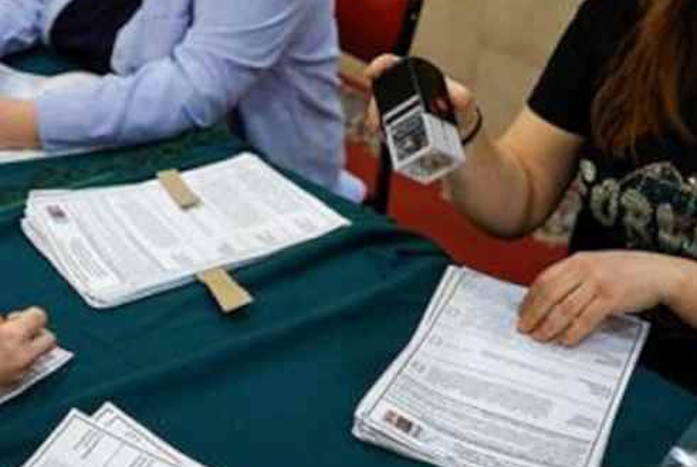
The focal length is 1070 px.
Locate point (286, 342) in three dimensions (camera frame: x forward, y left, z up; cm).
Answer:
(110, 6, -11)

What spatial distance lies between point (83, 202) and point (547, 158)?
598mm

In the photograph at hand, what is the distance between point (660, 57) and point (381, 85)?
342 millimetres

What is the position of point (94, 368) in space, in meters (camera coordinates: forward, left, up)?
(1.04, 0.25, -0.13)

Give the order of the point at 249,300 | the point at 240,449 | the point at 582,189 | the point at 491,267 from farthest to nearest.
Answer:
the point at 491,267
the point at 582,189
the point at 249,300
the point at 240,449

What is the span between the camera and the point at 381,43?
1815mm

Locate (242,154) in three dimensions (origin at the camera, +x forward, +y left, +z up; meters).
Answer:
(1.48, 0.15, 0.11)

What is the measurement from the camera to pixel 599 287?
44.4 inches

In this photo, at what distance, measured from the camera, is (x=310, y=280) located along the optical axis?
1.21m

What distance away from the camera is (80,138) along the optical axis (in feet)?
4.82

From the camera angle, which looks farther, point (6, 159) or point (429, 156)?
point (6, 159)

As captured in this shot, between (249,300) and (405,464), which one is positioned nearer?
(405,464)

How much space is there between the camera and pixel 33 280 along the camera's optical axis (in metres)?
1.17

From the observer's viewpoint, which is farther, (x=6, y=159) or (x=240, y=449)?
(x=6, y=159)

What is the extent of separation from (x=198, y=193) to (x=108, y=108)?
8.8 inches

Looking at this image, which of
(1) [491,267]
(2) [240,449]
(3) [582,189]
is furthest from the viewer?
(1) [491,267]

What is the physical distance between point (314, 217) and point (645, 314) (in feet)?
1.31

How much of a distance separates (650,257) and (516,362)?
198 millimetres

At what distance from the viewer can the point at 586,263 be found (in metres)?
1.14

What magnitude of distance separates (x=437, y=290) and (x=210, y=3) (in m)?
0.64

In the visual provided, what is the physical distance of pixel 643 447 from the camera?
1.02 m

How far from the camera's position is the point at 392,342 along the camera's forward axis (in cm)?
112

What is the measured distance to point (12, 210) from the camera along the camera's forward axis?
1.29m
